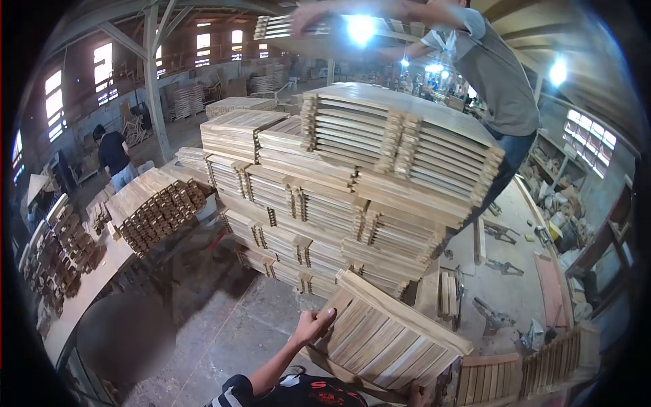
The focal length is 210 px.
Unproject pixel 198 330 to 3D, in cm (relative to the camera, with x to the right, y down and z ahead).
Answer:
(-105.7, 99.9, 120.1)

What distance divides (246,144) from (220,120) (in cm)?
29.8

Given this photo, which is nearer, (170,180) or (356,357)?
(356,357)

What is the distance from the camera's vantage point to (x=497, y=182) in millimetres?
673

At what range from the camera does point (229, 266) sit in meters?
1.821

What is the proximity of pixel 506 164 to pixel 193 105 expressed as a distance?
28.847 feet

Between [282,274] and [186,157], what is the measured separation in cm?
116.6

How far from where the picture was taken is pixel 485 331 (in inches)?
27.62

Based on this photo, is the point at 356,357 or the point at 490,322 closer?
the point at 356,357

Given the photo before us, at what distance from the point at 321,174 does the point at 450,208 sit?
0.499 metres

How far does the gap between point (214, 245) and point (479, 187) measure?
214.1cm

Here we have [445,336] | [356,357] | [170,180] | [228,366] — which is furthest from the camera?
[228,366]

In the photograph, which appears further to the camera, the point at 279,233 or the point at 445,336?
the point at 279,233

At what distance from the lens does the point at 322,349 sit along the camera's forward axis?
0.476 meters

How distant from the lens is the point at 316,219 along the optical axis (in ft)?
3.109

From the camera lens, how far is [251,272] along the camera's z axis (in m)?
1.779

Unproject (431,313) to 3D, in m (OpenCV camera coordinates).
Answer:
(0.470, 0.504, 0.795)

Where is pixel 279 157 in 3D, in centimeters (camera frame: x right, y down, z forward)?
(-21.6, -20.1, 83.9)

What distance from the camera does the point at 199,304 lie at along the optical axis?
1.406m

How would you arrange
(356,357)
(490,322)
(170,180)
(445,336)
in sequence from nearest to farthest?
(445,336) → (356,357) → (490,322) → (170,180)

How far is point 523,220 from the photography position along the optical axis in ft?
4.667

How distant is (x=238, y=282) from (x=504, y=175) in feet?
6.875

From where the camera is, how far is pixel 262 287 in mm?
1636
